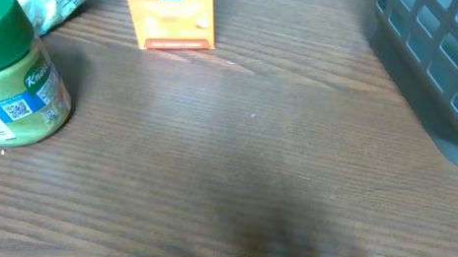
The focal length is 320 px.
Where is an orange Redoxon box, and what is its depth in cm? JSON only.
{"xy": [173, 20], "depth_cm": 27.0}
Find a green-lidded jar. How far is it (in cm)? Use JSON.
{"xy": [15, 103], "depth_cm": 19.1}
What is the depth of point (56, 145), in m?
0.222
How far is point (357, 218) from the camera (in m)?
0.225
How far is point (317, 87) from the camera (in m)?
0.293
